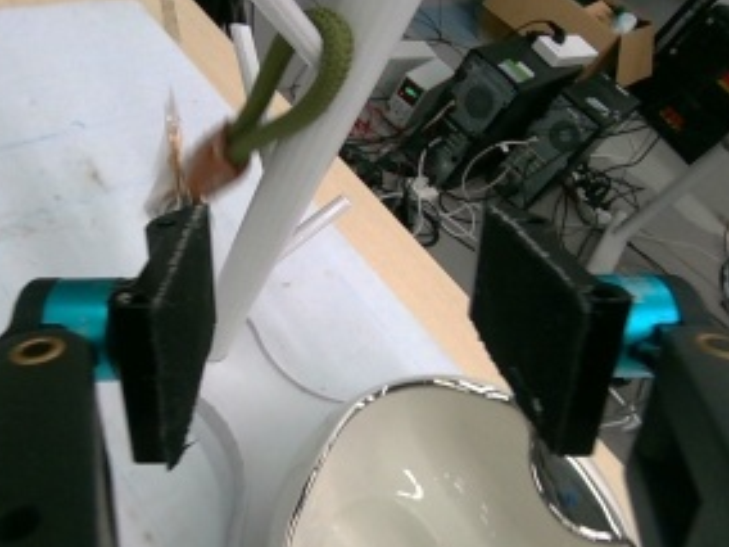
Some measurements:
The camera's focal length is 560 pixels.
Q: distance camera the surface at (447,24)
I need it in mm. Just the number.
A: 2268
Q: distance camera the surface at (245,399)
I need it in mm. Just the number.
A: 276
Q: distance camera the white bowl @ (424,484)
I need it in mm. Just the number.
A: 262
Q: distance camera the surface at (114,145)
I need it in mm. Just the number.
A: 350
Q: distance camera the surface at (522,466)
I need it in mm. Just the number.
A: 216
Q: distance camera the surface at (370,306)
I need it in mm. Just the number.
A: 366
